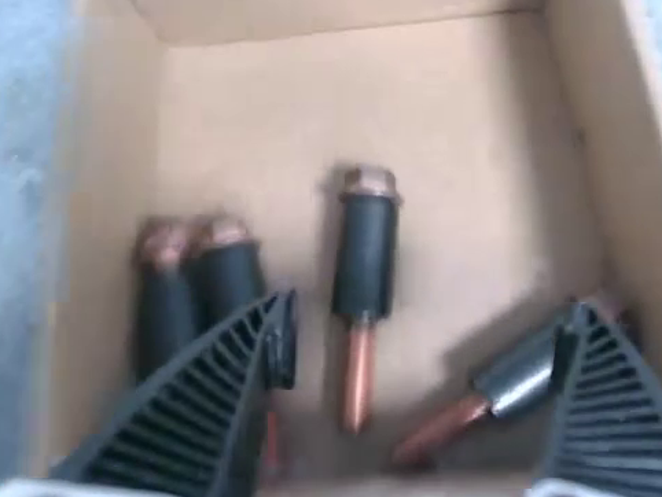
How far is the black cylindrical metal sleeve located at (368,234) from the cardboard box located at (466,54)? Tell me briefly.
8.2 cm
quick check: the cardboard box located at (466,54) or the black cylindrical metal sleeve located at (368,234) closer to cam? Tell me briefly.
The black cylindrical metal sleeve is closest.
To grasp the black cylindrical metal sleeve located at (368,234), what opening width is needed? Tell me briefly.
1.7 cm
